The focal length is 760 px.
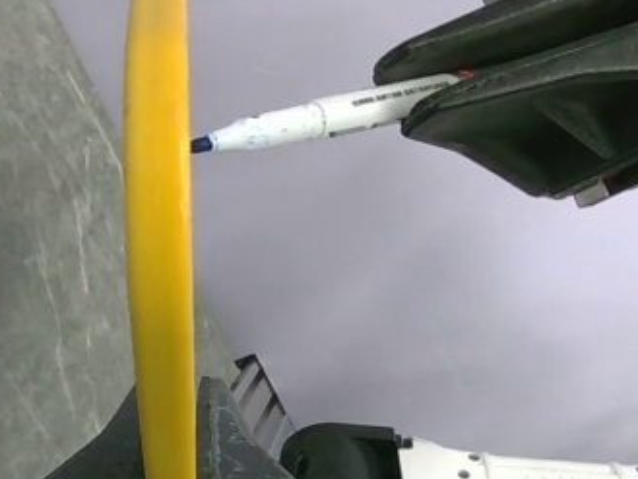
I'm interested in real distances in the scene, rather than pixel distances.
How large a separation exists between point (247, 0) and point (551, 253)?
13.82 inches

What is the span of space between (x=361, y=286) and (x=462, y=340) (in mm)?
108

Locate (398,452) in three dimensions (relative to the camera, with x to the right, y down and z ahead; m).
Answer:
(0.046, 0.125, 0.446)

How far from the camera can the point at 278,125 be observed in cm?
18.0

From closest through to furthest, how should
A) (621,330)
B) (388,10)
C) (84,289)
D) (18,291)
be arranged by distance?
1. (18,291)
2. (84,289)
3. (388,10)
4. (621,330)

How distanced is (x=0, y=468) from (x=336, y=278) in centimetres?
42.2

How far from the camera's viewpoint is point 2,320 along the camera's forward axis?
408 millimetres

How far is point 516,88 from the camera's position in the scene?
195 millimetres

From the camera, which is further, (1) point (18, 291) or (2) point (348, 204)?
(2) point (348, 204)

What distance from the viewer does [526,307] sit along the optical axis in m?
0.72

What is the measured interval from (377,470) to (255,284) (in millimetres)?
333

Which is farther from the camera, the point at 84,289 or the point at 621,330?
the point at 621,330

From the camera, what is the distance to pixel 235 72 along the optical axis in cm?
69.9

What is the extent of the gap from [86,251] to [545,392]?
45.6 cm

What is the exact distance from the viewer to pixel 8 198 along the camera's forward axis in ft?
1.53

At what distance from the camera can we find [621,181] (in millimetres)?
253

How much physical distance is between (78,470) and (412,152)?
2.060 feet

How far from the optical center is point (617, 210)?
2.281 feet

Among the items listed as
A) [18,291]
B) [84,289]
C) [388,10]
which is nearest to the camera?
[18,291]

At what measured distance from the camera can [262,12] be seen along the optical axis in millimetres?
686

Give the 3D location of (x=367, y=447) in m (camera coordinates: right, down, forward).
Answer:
(0.028, 0.123, 0.449)

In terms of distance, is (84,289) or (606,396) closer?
(84,289)

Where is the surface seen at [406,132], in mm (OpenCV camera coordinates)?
(21, -26, 197)
